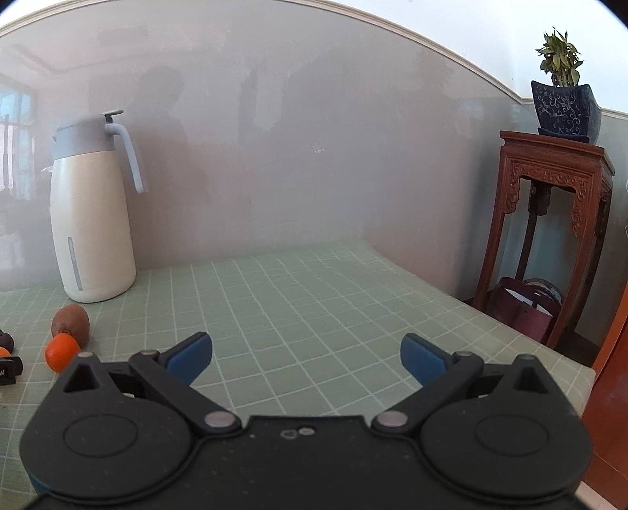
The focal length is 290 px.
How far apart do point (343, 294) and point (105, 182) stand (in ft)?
1.188

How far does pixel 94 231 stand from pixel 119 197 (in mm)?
61

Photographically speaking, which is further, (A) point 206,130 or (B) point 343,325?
(A) point 206,130

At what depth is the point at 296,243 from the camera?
57.8cm

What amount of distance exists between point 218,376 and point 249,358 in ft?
0.126

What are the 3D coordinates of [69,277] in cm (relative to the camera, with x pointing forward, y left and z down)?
(30.9, 33.3, 1.6)

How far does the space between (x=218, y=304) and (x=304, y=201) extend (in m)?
0.284

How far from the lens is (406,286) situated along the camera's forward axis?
1.430 ft

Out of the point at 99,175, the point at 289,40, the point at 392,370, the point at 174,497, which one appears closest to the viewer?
the point at 174,497

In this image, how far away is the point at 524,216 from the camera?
0.865 m

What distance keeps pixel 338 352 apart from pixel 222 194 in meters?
0.346

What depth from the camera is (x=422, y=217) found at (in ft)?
2.320

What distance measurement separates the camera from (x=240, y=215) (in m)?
0.513

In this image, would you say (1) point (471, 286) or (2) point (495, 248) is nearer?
(2) point (495, 248)

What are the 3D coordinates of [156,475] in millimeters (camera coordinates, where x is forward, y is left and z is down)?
(36, 26, 36)

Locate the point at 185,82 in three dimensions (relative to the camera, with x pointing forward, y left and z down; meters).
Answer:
(0.391, 0.206, -0.310)

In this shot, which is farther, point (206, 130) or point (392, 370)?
point (206, 130)

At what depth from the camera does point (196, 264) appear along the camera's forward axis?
0.469 metres

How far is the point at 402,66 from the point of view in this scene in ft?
1.782

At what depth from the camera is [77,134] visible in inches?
10.33

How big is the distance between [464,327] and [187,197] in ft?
1.525

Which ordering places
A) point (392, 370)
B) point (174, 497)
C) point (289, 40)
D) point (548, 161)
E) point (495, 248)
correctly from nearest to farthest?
1. point (174, 497)
2. point (392, 370)
3. point (289, 40)
4. point (548, 161)
5. point (495, 248)

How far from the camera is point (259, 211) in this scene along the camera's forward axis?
0.525 m
